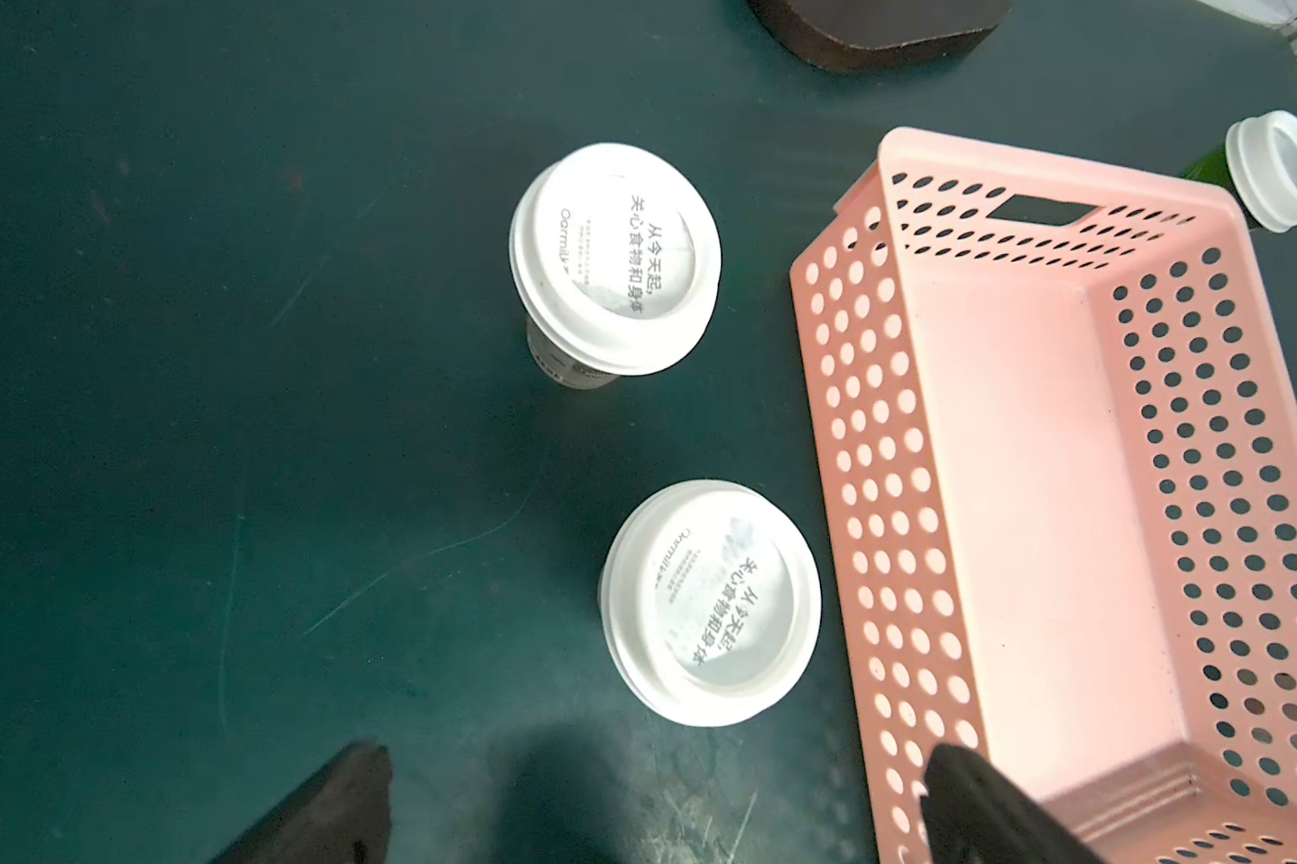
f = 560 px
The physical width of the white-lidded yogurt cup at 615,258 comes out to 3 inches.
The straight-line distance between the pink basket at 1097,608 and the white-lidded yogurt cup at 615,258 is 13 inches.
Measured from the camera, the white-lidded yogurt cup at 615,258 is 7 inches away.
